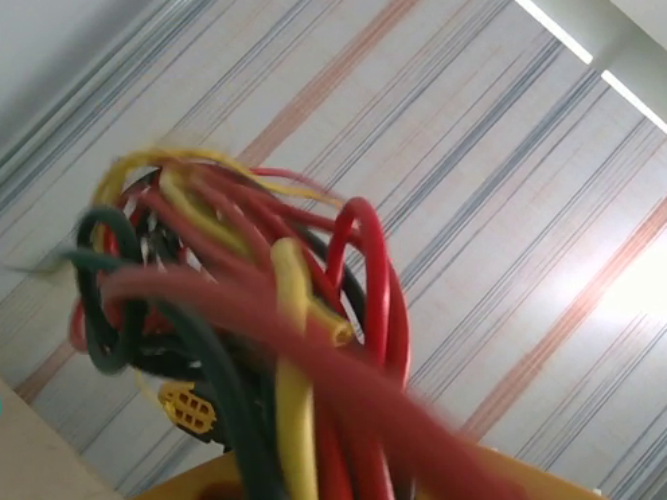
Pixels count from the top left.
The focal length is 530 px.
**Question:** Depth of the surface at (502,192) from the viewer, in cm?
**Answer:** I'd say 80.4 centimetres.

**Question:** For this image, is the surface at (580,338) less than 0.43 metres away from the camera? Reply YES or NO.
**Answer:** NO.

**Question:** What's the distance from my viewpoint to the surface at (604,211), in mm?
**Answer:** 799 millimetres or so.

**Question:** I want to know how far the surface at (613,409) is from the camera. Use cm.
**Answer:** About 77.5 centimetres.

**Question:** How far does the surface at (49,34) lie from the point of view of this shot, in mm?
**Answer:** 756 millimetres from the camera.

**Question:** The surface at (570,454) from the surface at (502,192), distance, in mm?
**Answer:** The distance is about 410 millimetres.

